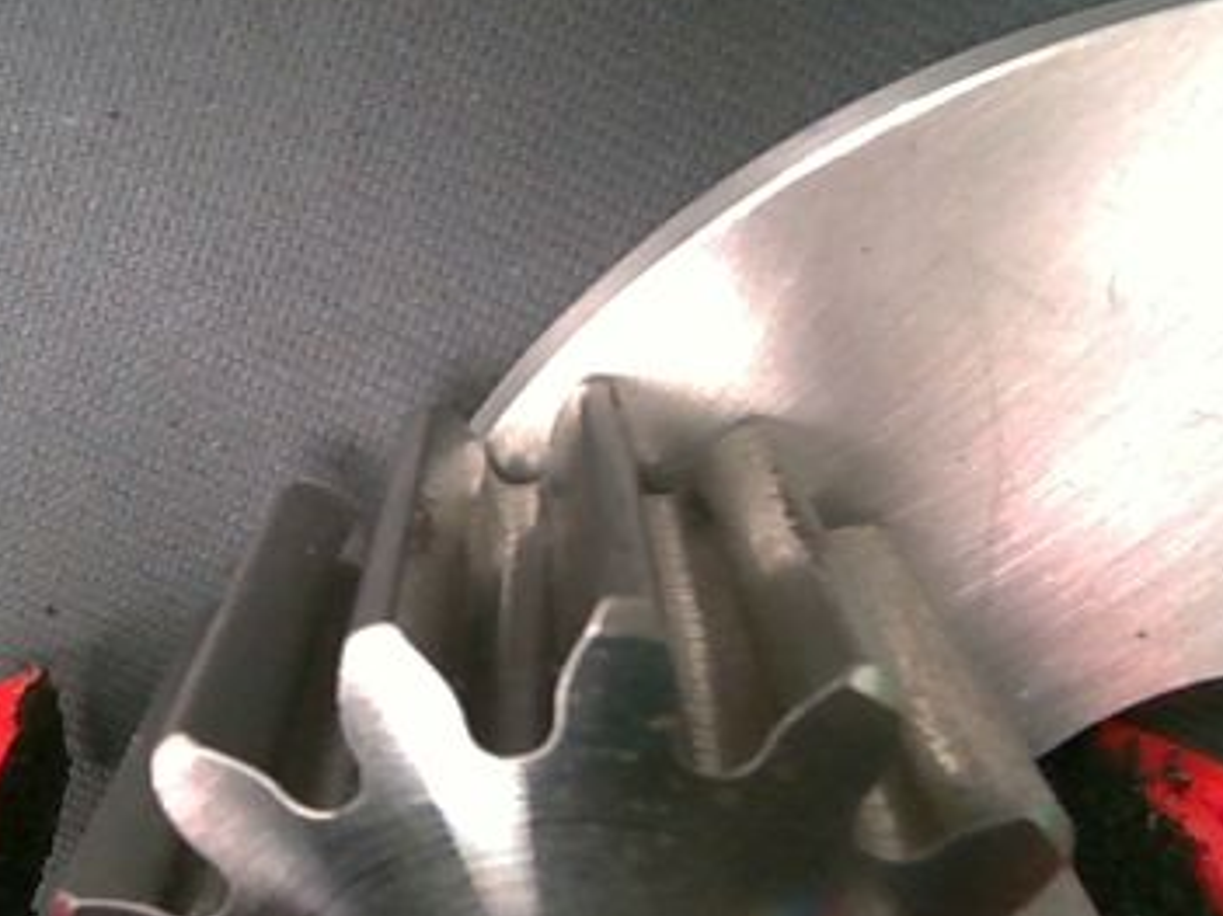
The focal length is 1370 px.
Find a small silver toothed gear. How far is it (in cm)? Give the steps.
Position in the image: (573, 875)
Opposite edges: (99, 816), (1060, 816)
Apparent size = 1060 - 99 = 961 px
Physical size ≈ 4.8 cm
Depth = focal length · physical size / apparent size = 1370 · 4.8 / 961 = 6.8 cm
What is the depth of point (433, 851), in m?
0.065
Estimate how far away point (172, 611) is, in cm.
9.9
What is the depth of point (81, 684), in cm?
10.2
